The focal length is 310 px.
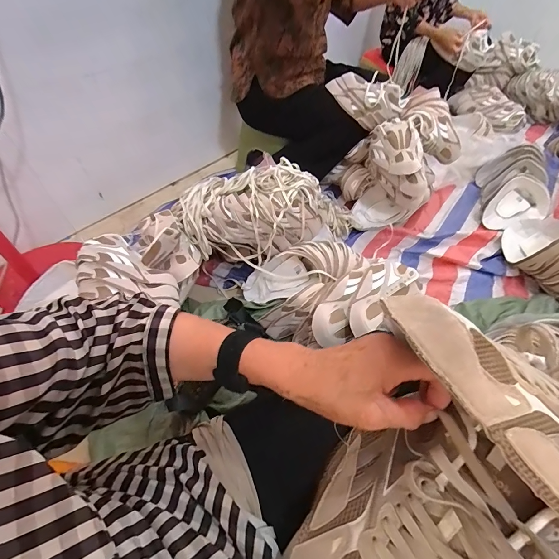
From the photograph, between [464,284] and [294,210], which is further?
[464,284]

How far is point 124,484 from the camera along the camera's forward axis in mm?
303

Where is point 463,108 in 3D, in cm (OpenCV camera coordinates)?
(95.2, -88.2, 160.5)

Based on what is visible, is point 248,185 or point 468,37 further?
point 468,37

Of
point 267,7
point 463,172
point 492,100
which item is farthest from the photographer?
point 492,100

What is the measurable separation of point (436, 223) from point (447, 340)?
1150 millimetres

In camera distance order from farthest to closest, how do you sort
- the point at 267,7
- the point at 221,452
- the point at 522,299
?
1. the point at 522,299
2. the point at 267,7
3. the point at 221,452

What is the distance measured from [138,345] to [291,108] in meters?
1.092

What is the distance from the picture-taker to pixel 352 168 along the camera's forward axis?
1215 millimetres

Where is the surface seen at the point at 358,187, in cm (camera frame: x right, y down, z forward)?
(29.6, -34.5, 116.1)

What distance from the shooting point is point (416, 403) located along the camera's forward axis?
23.0 cm

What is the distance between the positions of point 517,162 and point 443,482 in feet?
4.824

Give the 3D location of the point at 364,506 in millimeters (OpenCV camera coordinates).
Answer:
(68, 181, 247)

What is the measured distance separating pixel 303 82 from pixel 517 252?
93.1 centimetres

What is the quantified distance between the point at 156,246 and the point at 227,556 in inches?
25.24

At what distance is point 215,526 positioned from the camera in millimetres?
277

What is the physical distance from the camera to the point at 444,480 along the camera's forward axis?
0.738ft

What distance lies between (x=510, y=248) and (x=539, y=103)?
119.9 cm

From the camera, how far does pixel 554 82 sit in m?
1.626

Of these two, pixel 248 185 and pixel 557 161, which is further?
pixel 557 161

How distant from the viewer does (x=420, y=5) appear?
1413 mm

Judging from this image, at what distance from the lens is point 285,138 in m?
1.256

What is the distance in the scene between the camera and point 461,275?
102.3 centimetres
